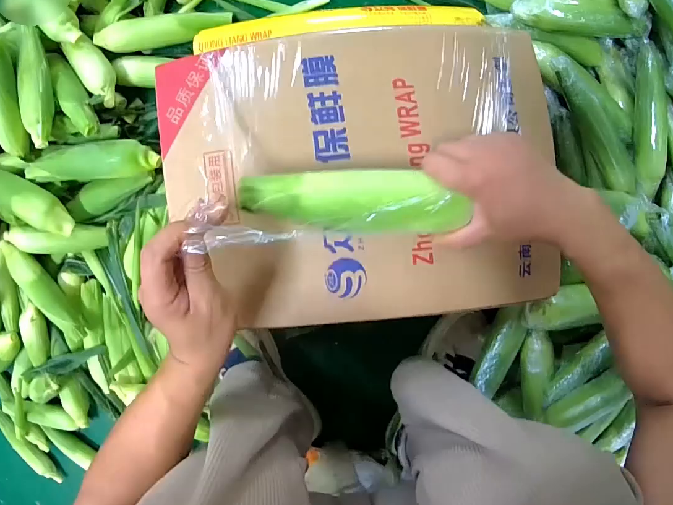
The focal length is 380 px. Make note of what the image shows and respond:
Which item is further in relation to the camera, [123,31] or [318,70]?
[123,31]

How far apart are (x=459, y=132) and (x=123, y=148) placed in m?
0.440

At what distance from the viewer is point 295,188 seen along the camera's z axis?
0.310 metres

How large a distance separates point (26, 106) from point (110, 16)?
204 mm

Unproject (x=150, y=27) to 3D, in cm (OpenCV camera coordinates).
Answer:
(-26.1, -34.6, 45.0)

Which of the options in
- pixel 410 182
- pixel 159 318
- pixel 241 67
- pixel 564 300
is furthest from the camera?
pixel 564 300

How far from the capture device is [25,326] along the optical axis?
49.5 centimetres

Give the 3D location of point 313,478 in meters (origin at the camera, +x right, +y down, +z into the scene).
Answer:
(-0.021, 0.360, 0.532)

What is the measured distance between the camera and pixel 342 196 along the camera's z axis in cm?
30.5

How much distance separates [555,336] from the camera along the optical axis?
491mm

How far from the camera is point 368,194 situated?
30.5cm

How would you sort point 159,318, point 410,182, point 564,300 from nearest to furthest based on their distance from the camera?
point 159,318 → point 410,182 → point 564,300

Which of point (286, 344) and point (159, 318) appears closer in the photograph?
point (159, 318)

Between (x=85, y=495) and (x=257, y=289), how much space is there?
28.0cm

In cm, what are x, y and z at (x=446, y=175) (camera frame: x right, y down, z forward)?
(9.2, -6.2, 30.1)

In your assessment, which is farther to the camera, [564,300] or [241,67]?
[564,300]

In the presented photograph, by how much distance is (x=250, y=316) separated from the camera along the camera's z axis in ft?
1.280

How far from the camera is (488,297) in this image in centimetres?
38.7

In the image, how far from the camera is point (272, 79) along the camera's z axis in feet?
1.147

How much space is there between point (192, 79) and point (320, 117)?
0.461 ft

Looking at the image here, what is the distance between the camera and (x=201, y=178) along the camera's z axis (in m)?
0.363

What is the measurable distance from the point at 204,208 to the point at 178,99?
0.162 m

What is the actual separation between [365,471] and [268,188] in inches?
18.92
